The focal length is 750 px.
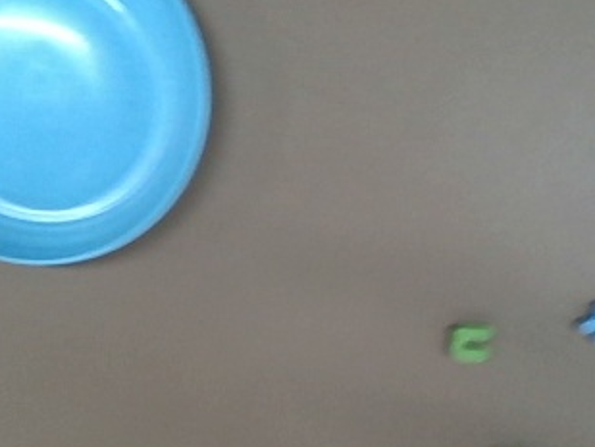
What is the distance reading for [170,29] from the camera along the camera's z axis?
17.27 inches

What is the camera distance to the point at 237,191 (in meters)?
0.47

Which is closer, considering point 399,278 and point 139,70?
point 139,70

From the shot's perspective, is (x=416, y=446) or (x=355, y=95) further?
(x=416, y=446)

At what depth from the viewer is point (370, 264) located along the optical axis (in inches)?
19.02

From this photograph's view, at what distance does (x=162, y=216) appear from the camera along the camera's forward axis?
0.47 m

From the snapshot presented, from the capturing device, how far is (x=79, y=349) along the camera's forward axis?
47.9cm

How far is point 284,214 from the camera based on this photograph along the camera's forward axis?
0.47m

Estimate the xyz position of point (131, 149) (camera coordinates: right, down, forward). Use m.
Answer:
(-0.100, -0.044, 0.456)

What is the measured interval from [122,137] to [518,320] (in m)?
0.28

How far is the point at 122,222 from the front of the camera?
44.8 cm

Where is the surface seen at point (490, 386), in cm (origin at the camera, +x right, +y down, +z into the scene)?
(13.1, 11.1, 50.2)

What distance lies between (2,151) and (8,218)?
4.0 cm

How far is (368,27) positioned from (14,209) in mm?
241

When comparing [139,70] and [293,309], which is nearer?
[139,70]

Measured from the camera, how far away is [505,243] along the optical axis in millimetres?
488

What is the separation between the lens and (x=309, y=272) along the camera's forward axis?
0.48 metres

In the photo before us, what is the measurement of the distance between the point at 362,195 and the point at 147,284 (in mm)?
148

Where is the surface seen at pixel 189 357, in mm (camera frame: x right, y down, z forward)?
(-71, 88, 484)

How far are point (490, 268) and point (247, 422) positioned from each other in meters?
0.19

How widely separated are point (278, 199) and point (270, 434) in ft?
0.52
